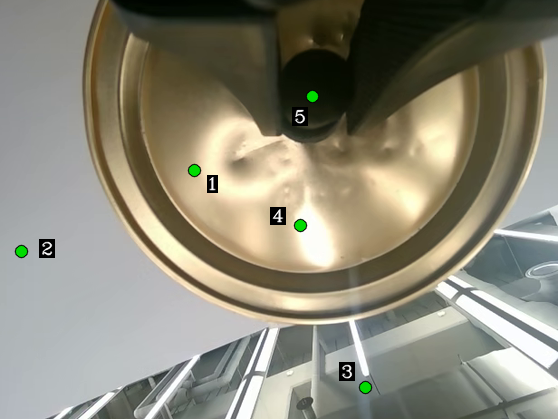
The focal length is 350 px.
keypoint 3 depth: 240.3 cm
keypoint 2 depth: 39.7 cm
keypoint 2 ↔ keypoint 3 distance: 248.9 cm
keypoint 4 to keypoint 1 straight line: 4.7 cm
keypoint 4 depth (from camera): 14.0 cm
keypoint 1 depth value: 13.9 cm
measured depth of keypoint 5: 11.5 cm
